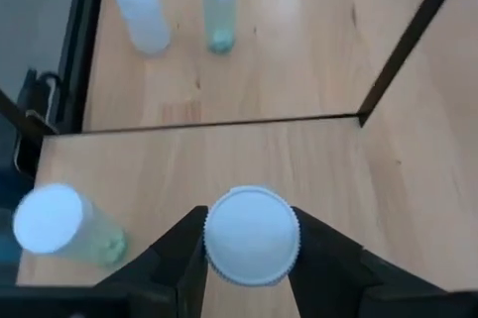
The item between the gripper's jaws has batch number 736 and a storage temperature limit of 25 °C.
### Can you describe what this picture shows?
A black gripper is at a round white lid above a pale wooden surface, with more small containers standing nearby.

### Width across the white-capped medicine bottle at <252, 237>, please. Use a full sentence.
From the image, the width of the white-capped medicine bottle at <252, 237> is estimated at 0.027 m.

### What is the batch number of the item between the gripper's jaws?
Its batch number is 736.

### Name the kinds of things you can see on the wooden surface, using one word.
Bottles

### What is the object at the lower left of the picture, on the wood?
It is a small translucent greenish bottle with a white cap.

